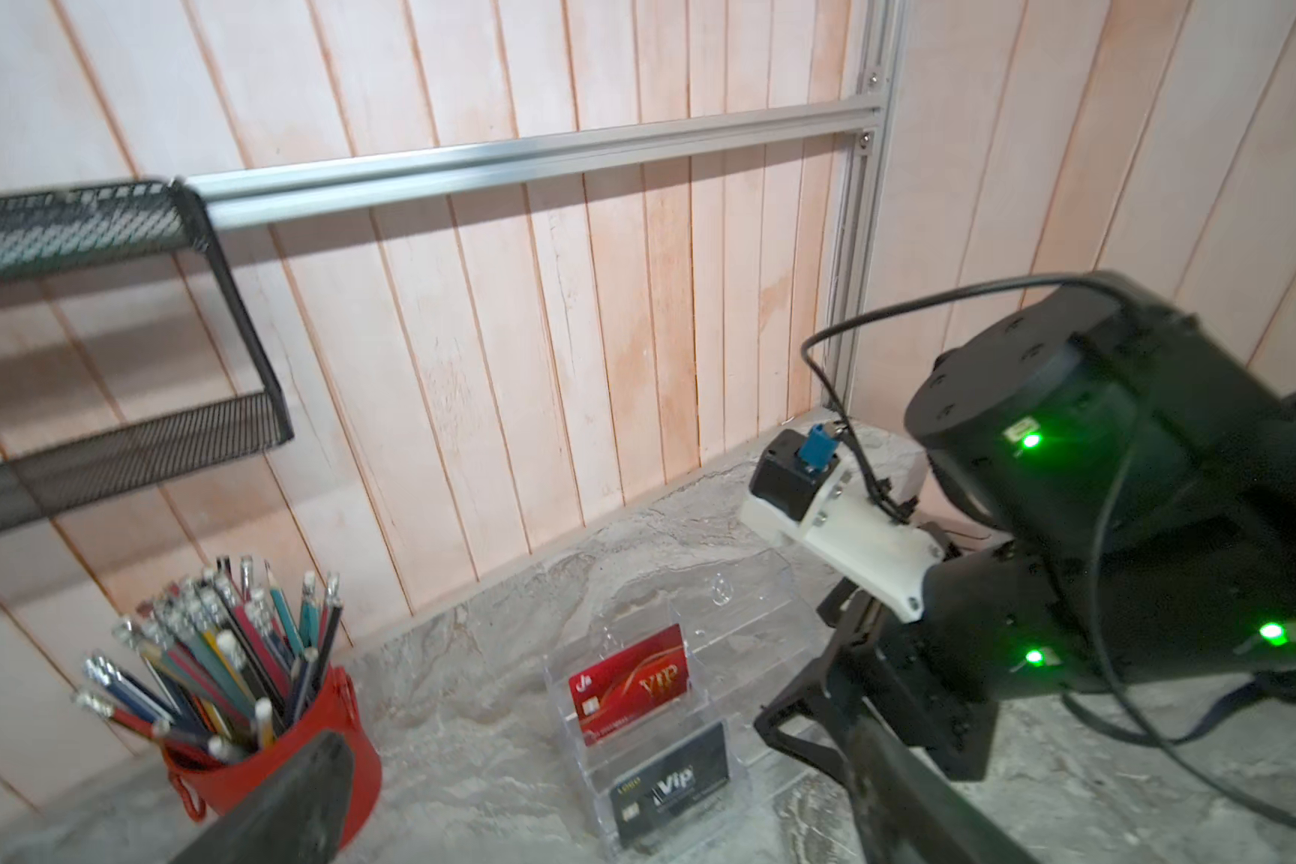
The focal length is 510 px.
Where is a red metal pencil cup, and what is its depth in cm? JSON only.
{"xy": [221, 785], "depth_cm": 28.4}
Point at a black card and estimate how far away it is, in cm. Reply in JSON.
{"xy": [671, 782], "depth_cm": 32.4}
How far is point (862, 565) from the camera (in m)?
0.22
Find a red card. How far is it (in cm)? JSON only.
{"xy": [631, 682], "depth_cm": 34.3}
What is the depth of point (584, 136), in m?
0.44
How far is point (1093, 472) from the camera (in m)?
0.14
